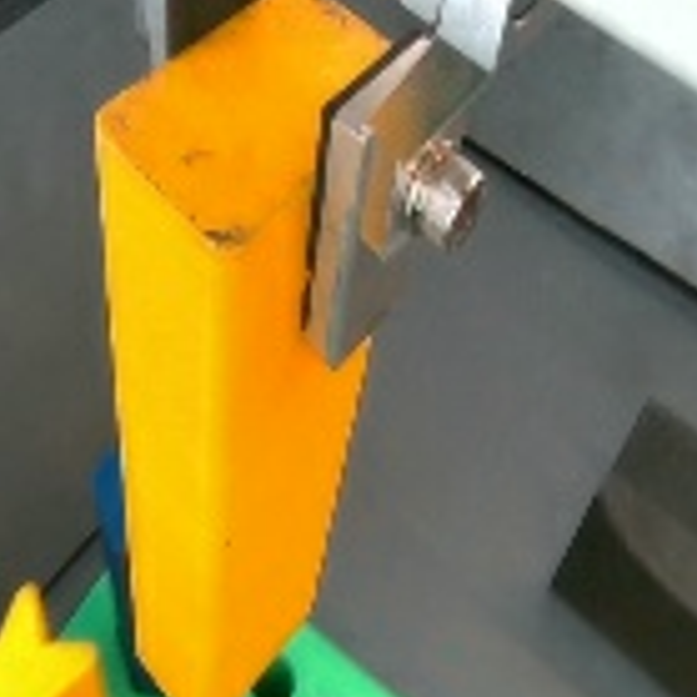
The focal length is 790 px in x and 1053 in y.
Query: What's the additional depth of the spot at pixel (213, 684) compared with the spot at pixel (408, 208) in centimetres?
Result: 9.4 centimetres.
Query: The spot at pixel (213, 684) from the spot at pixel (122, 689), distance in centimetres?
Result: 16.3 centimetres.
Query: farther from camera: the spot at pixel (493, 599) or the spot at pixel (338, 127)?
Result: The spot at pixel (493, 599).
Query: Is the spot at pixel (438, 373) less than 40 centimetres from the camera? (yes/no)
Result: No.
